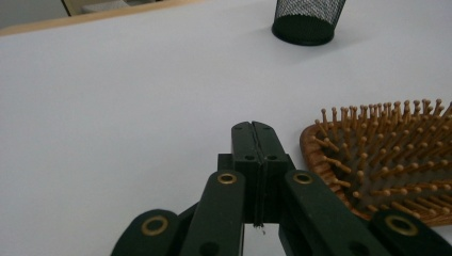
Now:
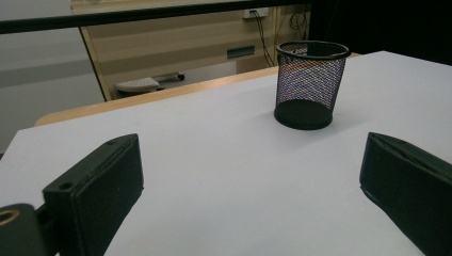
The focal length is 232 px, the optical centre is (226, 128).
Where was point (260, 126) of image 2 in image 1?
[258, 41]
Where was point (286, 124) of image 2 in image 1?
[286, 39]
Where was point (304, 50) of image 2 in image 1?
out of view
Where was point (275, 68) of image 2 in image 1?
out of view
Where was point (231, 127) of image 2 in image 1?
[227, 42]
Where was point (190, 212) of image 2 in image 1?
[190, 122]
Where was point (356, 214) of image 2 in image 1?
hidden
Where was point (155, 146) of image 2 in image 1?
[143, 60]
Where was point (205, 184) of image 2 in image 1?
[203, 96]
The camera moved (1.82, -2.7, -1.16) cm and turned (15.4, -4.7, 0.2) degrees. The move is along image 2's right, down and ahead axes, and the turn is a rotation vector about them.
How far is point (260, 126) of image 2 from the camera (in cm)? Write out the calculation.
Same point in image 1: (258, 41)
Lens distortion: small
With the camera's turn undone = (258, 41) rotated by (-15.4, 4.7, -0.2) degrees = (275, 106)
Disparity in y = 106 − 126 = -20 px
Pixels from centre = 106 − 128 = -22 px
Depth = (focal length × move down − pixels from centre × move ahead) / disparity = (232 × (-2.7) − (-22) × (-1.16)) / (-20) = (-626.4 − 25.52) / (-20) = -651.92 / (-20) = 32.6 cm
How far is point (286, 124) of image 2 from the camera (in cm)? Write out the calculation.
Same point in image 1: (286, 39)
Lens distortion: small
With the camera's turn undone = (286, 39) rotated by (-15.4, 4.7, -0.2) degrees = (302, 104)
Disparity in y = 104 − 124 = -20 px
Pixels from centre = 104 − 128 = -24 px
Depth = (focal length × move down − pixels from centre × move ahead) / disparity = (232 × (-2.7) − (-24) × (-1.16)) / (-20) = (-626.4 − 27.84) / (-20) = -654.24 / (-20) = 32.7 cm
